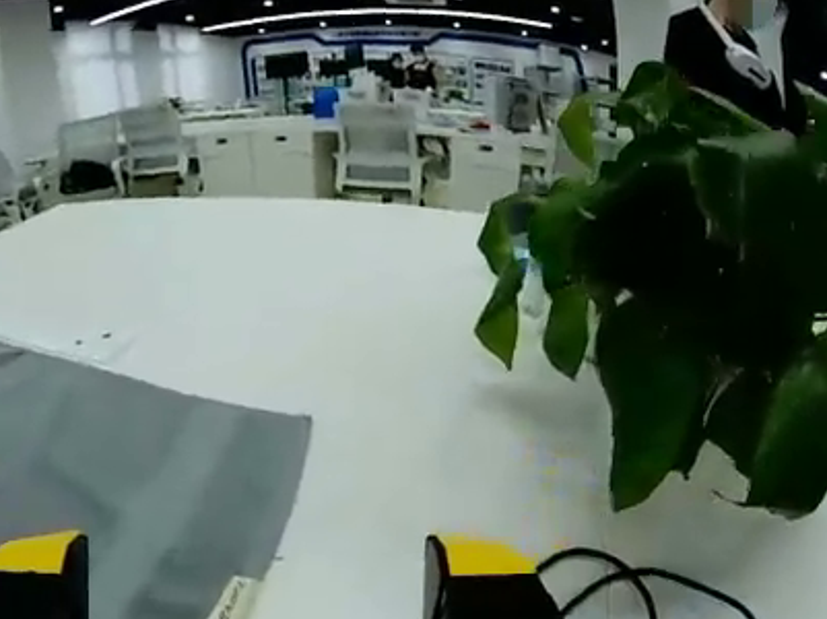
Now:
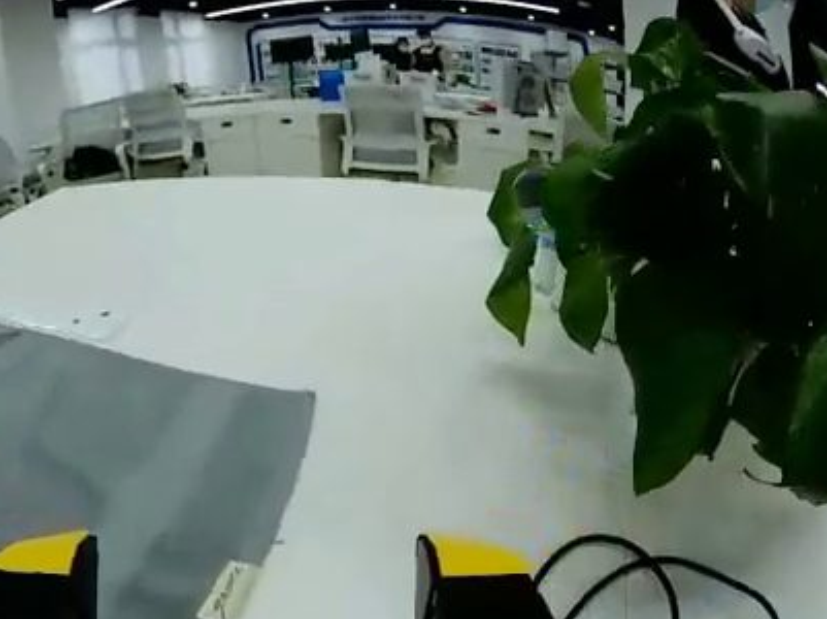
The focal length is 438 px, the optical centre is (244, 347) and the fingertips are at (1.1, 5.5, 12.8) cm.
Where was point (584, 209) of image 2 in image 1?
[571, 240]
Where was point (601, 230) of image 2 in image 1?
[586, 263]
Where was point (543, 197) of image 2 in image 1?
[531, 229]
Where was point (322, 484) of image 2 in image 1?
[320, 503]
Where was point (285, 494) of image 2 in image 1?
[284, 513]
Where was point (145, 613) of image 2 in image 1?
out of view
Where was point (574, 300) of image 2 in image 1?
[557, 333]
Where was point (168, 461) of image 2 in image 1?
[172, 480]
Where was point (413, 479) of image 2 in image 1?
[409, 497]
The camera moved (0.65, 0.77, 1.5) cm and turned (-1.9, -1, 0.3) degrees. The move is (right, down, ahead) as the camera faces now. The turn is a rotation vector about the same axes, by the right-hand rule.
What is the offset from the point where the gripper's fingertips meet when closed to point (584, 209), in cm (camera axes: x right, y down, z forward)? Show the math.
In image 1: (571, 240)
Lens distortion: too large to triangulate
Estimated depth ≈ 18.9 cm
Right of the camera ≈ 19.9 cm
Down from the camera ≈ -8.1 cm
Offset = (right, down, depth) − fingertips = (19.9, -8.1, 18.9) − (1.1, 5.5, 12.8) = (18.8, -13.6, 6.1) cm
Between the fingers? no
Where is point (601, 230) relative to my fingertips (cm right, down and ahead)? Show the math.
In image 1: (586, 263)
Lens distortion: too large to triangulate
Estimated depth ≈ 18.0 cm
Right of the camera ≈ 20.3 cm
Down from the camera ≈ -6.7 cm
Offset = (right, down, depth) − fingertips = (20.3, -6.7, 18.0) − (1.1, 5.5, 12.8) = (19.2, -12.2, 5.2) cm
Between the fingers? no
